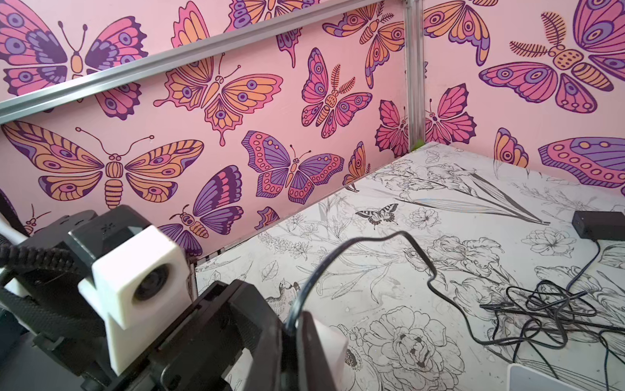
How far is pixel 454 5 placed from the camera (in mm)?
594

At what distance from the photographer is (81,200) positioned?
48.4 centimetres

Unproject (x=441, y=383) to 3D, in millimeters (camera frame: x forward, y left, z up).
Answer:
(326, -144, -198)

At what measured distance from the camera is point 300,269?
50.2 cm

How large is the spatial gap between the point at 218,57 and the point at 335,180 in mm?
425

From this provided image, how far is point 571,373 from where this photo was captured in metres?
0.315

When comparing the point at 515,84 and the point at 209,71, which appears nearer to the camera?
the point at 209,71

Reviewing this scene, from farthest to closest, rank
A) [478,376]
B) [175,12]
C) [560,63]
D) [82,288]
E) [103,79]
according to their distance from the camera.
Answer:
[560,63]
[175,12]
[103,79]
[478,376]
[82,288]

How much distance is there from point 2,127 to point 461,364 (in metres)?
0.765

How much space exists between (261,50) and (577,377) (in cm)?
64.7

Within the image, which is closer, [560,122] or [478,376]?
[478,376]

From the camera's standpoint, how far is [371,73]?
686 mm

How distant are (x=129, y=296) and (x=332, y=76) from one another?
63.0 cm

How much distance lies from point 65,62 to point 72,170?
184 mm

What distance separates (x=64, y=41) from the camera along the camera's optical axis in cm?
39.0

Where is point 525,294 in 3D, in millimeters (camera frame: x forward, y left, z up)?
(387, -281, -122)

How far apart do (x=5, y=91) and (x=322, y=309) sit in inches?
24.54

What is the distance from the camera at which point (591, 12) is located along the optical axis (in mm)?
437

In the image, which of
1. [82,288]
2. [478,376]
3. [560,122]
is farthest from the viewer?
[560,122]

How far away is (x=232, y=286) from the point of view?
0.185 m

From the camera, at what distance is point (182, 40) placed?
1.538ft

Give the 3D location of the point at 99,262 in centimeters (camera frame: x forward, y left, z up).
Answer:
(10.6, 9.3, -2.7)

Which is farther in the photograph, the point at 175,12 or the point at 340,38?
the point at 340,38
